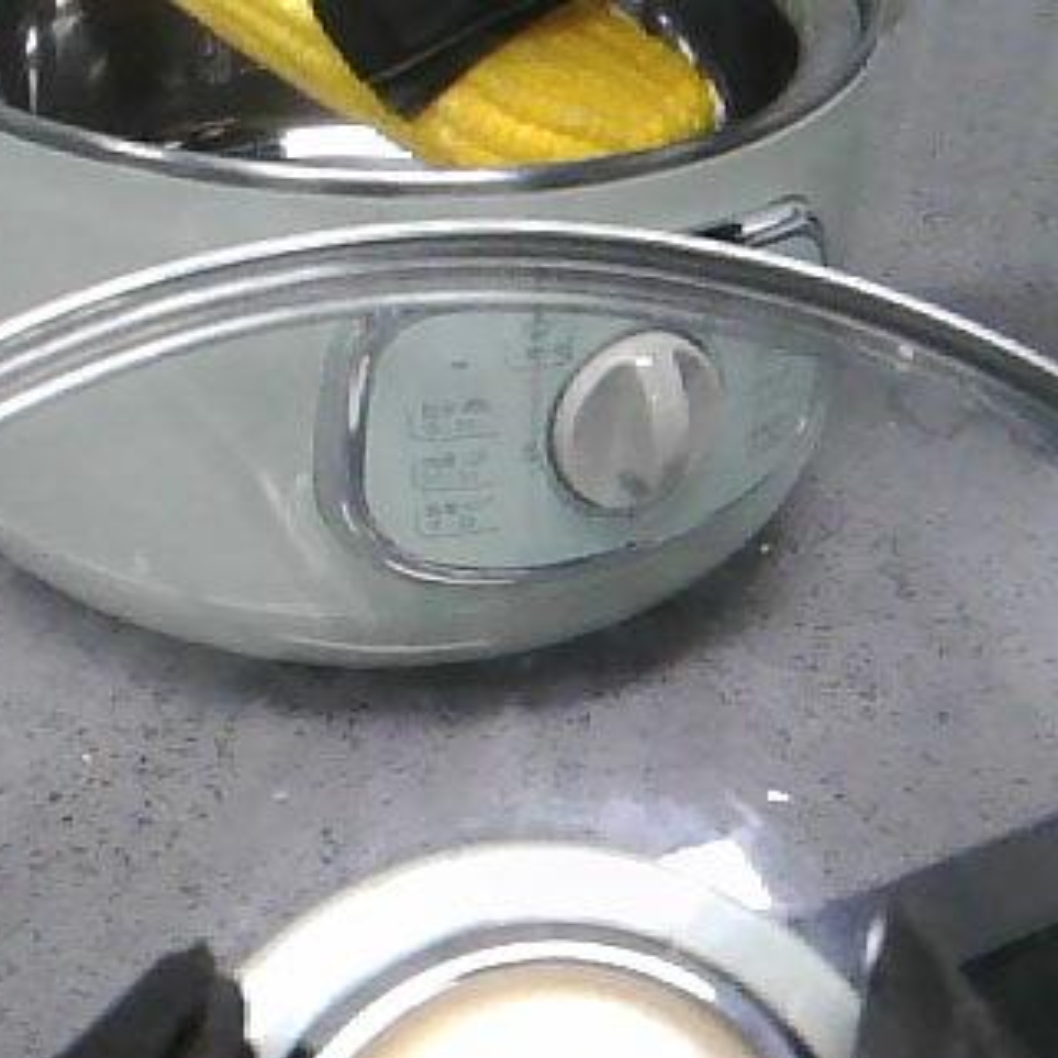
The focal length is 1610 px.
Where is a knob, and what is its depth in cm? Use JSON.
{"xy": [637, 413], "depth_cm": 32.9}
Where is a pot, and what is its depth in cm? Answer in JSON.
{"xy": [469, 479], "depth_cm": 33.3}
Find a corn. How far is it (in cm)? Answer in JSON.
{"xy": [588, 84], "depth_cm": 38.8}
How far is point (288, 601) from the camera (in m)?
0.355
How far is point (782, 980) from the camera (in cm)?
12.6
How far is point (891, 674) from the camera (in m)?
0.417
